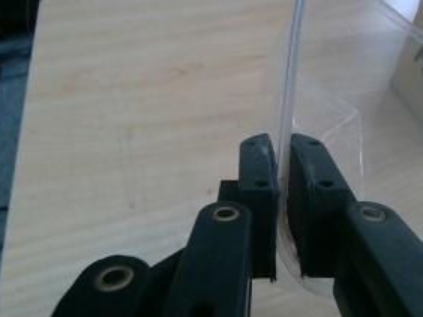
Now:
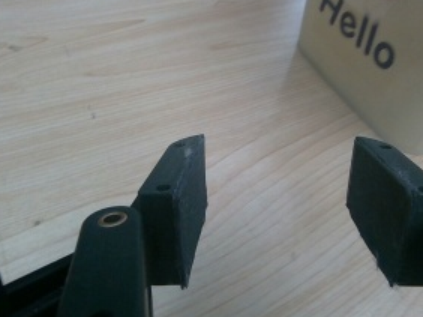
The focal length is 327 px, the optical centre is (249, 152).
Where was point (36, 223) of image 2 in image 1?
[208, 192]
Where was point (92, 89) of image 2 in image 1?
[236, 105]
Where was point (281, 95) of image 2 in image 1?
[374, 122]
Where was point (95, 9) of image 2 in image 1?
[233, 44]
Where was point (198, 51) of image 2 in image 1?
[311, 82]
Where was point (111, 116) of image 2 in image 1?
[251, 126]
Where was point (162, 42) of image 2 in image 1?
[284, 73]
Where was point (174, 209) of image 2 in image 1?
on the gripper
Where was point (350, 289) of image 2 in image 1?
hidden
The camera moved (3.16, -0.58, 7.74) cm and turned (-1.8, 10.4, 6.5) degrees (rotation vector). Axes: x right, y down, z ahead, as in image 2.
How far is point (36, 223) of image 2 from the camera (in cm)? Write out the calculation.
Same point in image 1: (208, 192)
Lens distortion: small
With the camera's turn undone = (208, 192) rotated by (1.8, -10.4, -6.5) degrees = (150, 191)
Disparity in x = 150 - 36 = 114 px
Pixels from centre = 150 - 249 = -99 px
Depth = (focal length * move right - pixels from centre * move ahead) / disparity = (327 * 3.16 - (-99) * 7.74) / 114 = (1033.32 - (-766.26)) / 114 = 1799.58 / 114 = 15.8 cm
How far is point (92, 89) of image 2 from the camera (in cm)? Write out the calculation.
Same point in image 1: (236, 105)
Lens distortion: small
With the camera's turn undone = (236, 105) rotated by (1.8, -10.4, -6.5) degrees = (169, 98)
Disparity in x = 169 - 92 = 77 px
Pixels from centre = 169 - 249 = -80 px
Depth = (focal length * move right - pixels from centre * move ahead) / disparity = (327 * 3.16 - (-80) * 7.74) / 77 = (1033.32 - (-619.2)) / 77 = 1652.52 / 77 = 21.5 cm
